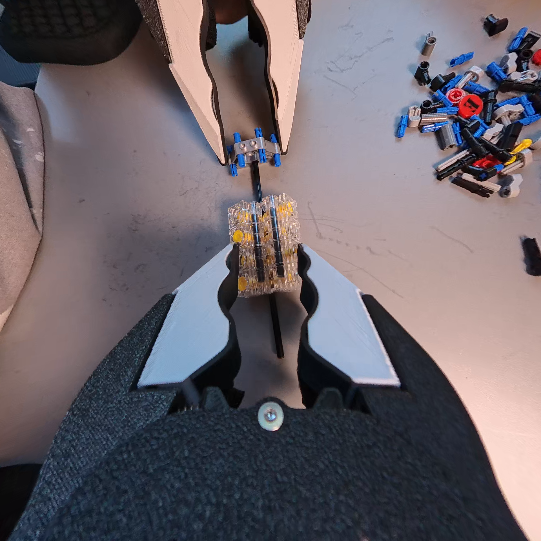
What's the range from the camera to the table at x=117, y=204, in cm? 20.5
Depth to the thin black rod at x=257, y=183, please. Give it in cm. 18.0
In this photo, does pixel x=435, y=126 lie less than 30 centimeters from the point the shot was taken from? yep
